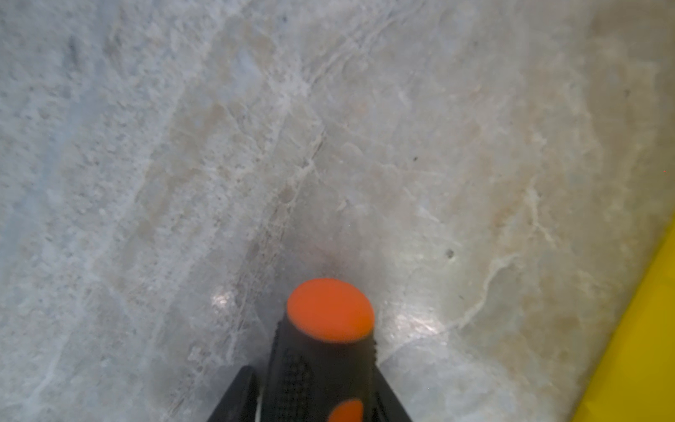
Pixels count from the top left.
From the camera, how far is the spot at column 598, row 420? 9.5 centimetres.
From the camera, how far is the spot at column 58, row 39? 7.1 centimetres.
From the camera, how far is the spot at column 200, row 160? 8.0 centimetres.
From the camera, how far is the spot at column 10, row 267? 7.9 centimetres.
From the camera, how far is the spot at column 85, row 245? 8.0 centimetres.
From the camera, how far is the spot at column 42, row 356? 8.5 centimetres.
